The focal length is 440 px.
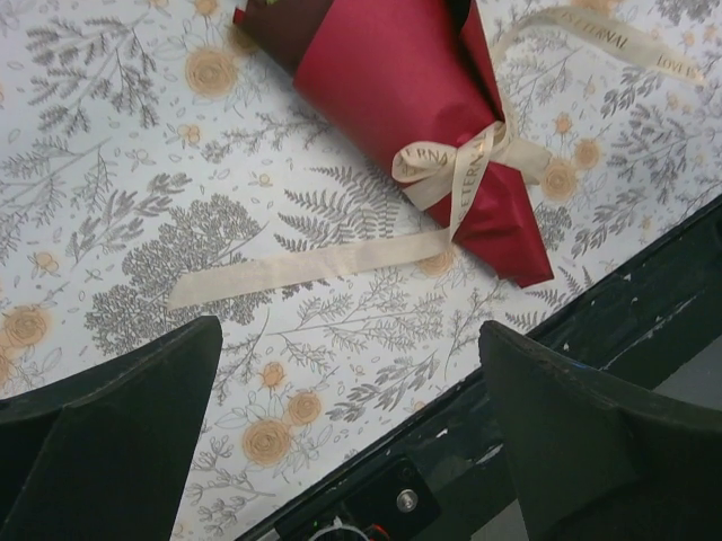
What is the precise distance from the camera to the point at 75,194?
330mm

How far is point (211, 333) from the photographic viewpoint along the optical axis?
5.58 inches

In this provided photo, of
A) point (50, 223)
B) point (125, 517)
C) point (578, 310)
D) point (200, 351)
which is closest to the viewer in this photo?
point (125, 517)

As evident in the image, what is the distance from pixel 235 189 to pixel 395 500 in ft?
0.994

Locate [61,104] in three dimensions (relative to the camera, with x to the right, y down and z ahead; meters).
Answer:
(-0.217, -0.128, 0.327)

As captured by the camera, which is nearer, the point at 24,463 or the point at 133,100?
the point at 24,463

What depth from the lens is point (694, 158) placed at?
45.7cm

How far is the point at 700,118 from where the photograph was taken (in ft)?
1.501

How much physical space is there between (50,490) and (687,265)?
56.0 cm

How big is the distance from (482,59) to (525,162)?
89mm

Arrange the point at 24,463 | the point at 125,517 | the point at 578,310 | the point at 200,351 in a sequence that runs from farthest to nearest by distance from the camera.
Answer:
the point at 578,310, the point at 200,351, the point at 125,517, the point at 24,463

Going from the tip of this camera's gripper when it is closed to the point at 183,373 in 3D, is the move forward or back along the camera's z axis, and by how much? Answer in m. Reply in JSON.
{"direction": "back", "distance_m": 0.031}

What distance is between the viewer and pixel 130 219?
33.9 cm

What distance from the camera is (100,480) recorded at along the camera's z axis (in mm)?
80

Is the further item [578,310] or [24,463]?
[578,310]

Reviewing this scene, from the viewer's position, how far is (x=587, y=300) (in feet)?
1.419

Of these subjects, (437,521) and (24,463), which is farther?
(437,521)

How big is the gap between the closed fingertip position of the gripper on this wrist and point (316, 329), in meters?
0.227

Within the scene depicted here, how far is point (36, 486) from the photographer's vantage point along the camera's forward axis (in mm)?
64

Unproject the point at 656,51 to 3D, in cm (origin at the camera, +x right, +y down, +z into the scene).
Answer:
(30.4, -22.4, 43.7)

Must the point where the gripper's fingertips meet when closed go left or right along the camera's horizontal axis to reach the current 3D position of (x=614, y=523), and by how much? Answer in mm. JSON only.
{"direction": "right", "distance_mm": 46}

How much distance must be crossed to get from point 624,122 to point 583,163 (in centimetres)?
6.5

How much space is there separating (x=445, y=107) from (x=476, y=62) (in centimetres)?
4.2

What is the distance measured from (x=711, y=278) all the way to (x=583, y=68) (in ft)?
0.861

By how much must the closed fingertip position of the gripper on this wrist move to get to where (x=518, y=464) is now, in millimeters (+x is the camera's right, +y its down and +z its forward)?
(45, 32, -35)

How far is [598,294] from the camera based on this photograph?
43.5cm

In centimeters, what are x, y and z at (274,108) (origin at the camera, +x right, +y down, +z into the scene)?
(-6.3, -13.6, 36.1)
